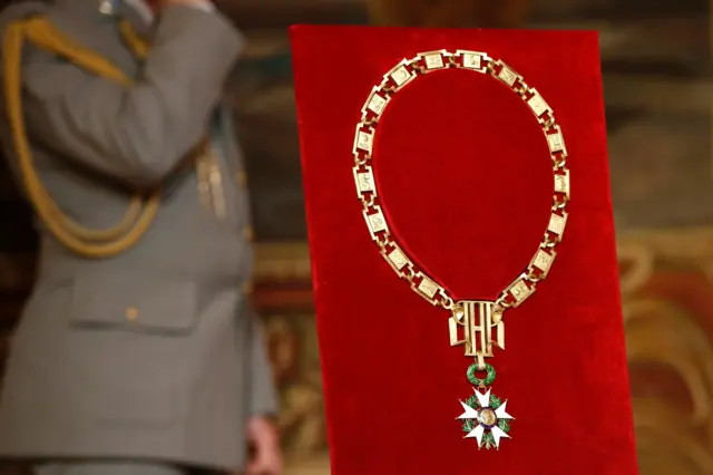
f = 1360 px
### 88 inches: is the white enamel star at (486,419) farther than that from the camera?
no

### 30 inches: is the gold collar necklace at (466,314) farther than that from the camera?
yes

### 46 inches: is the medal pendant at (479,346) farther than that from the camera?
yes

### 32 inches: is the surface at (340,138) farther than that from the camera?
yes

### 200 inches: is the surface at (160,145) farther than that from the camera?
no

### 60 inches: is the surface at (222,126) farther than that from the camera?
yes

